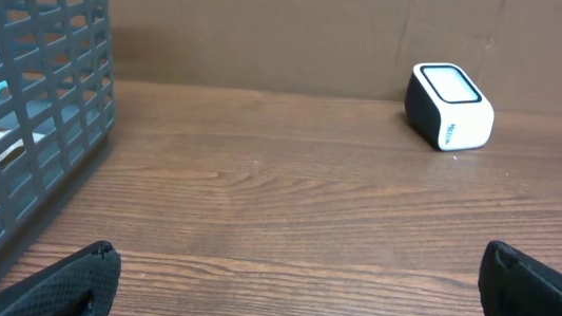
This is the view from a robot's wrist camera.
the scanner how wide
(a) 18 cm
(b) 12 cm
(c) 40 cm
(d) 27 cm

b

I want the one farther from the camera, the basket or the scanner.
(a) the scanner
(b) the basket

a

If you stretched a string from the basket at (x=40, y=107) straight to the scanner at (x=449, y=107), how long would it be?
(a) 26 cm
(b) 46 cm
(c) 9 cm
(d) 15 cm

b

